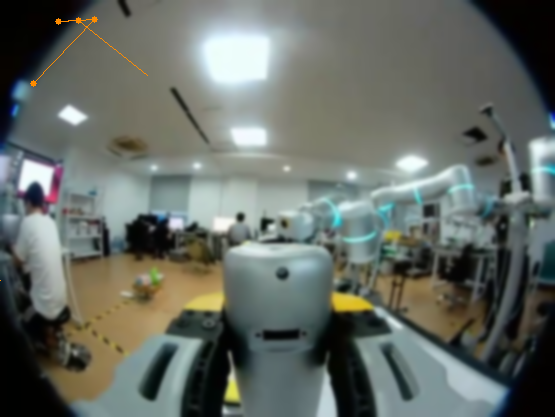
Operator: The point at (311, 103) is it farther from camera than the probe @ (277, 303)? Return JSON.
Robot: {"value": true}
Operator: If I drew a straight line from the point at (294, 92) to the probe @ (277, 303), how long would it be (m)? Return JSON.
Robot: {"value_m": 2.37}
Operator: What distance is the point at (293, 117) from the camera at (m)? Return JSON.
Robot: {"value_m": 2.48}
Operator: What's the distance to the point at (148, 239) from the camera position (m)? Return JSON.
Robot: {"value_m": 4.10}
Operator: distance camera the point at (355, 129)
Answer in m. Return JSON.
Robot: {"value_m": 2.61}
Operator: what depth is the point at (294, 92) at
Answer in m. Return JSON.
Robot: {"value_m": 1.88}
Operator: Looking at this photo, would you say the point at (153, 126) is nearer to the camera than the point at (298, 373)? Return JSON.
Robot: {"value": false}
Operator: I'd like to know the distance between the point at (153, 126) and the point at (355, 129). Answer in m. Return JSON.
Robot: {"value_m": 3.40}
